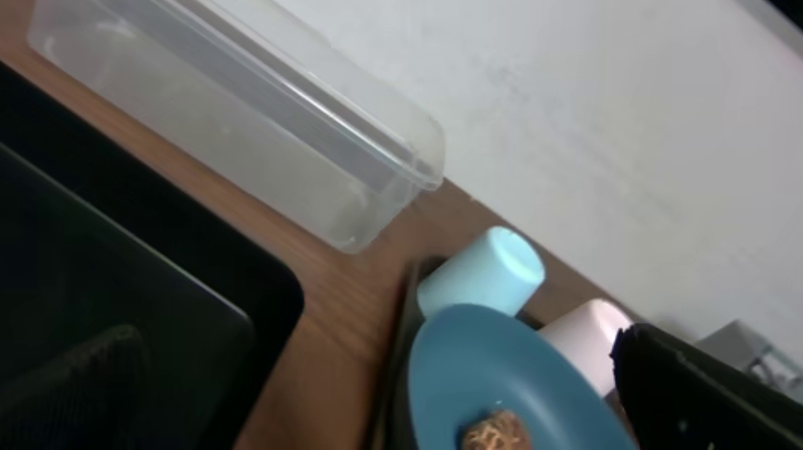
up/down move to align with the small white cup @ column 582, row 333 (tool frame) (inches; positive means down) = 8.0
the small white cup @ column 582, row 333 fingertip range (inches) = 13.3
